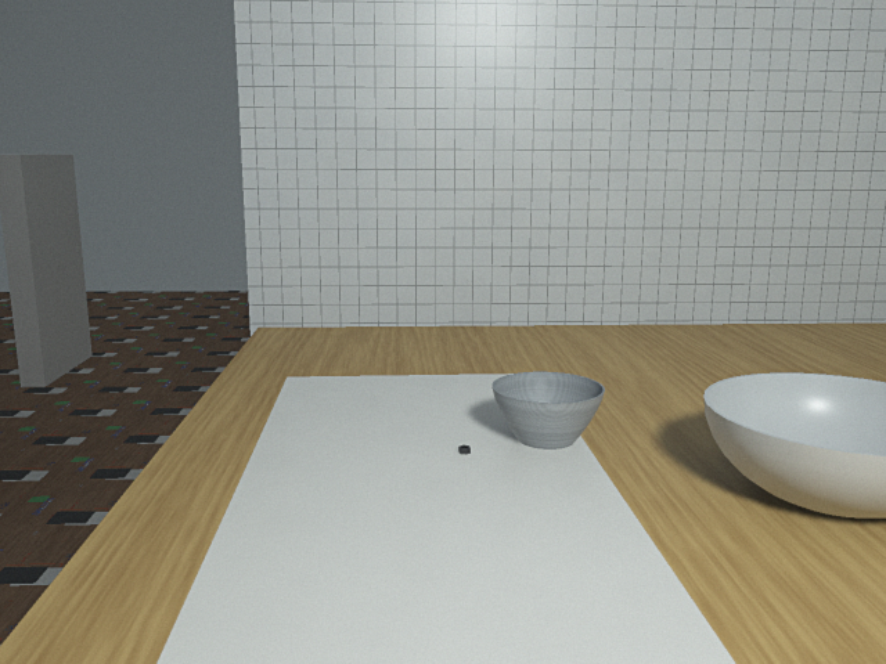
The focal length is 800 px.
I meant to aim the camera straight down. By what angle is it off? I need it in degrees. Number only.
77
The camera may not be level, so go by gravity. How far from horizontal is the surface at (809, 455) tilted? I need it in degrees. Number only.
82
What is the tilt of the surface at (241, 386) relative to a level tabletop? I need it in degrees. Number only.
0
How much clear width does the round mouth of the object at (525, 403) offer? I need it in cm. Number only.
9.6
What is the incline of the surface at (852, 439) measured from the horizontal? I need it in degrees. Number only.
44
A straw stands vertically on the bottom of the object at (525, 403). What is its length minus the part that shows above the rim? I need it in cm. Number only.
4.2
